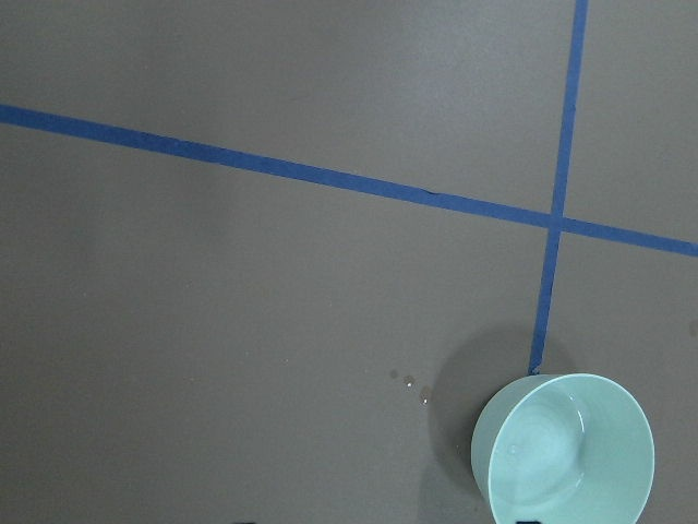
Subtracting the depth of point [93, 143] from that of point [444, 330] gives 5 cm.
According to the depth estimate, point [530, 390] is 30 cm from the camera.
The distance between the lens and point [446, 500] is 34 cm.
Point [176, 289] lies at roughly 30 cm from the camera.
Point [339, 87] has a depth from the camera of 32 cm.
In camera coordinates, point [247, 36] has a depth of 31 cm.
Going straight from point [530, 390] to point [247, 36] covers 27 cm.
